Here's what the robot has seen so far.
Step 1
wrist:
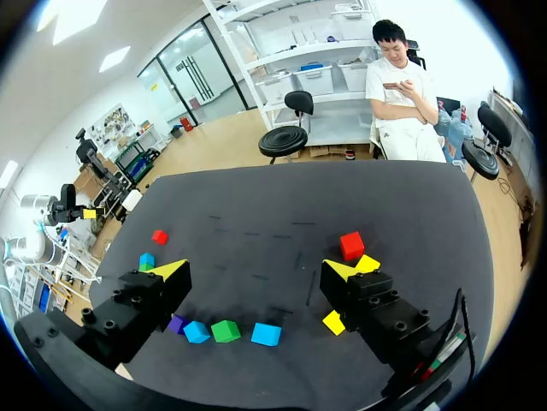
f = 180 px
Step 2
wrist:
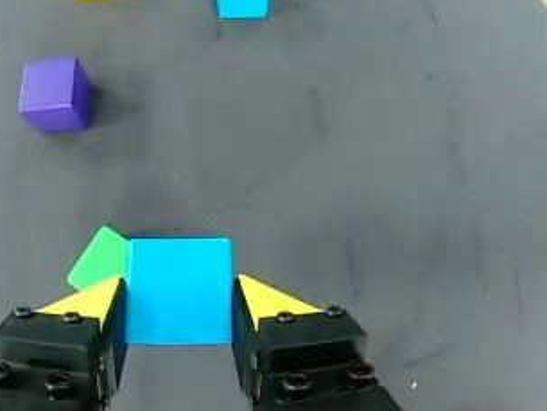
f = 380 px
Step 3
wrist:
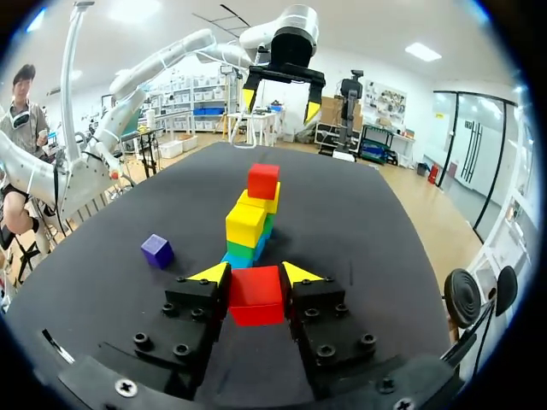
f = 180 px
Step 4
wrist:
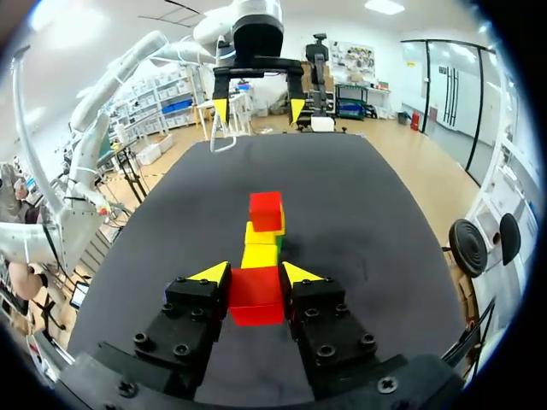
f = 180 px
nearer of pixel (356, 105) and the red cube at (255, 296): the red cube at (255, 296)
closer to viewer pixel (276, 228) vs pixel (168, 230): pixel (276, 228)
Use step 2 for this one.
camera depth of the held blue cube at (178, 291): 10.2 centimetres
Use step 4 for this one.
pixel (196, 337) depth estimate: 4.4 centimetres
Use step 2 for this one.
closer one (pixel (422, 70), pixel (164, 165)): pixel (164, 165)
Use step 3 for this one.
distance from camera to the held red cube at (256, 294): 8.8 centimetres
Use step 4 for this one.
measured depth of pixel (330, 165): 44.0 centimetres
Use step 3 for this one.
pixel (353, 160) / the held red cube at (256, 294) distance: 256.4 centimetres
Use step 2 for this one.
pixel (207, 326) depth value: 10.1 centimetres
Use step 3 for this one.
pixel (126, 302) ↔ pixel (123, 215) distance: 19.9 centimetres
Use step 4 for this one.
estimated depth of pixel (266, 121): 340.3 centimetres
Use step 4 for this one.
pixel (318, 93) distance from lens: 207.0 centimetres
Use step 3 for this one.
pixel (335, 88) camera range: 334.9 centimetres
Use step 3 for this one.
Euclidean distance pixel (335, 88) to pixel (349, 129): 203.5 centimetres
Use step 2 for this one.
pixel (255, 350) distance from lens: 7.8 centimetres
